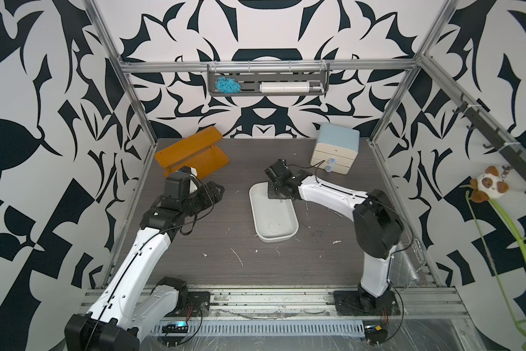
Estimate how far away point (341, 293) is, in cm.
75.9
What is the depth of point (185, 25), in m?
0.84
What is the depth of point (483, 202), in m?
0.65
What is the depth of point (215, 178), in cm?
106.7
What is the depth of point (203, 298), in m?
0.76
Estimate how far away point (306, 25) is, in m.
0.84
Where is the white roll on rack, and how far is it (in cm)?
(265, 87), 91.1 cm
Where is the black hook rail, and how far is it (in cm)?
(495, 139), 60.0 cm
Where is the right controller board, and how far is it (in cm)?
(374, 335), 71.7 cm
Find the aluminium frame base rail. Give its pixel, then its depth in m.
(436, 305), 0.764 m
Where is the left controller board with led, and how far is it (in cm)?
(175, 327), 73.2 cm
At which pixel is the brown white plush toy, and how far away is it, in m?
(487, 185), 0.610 m
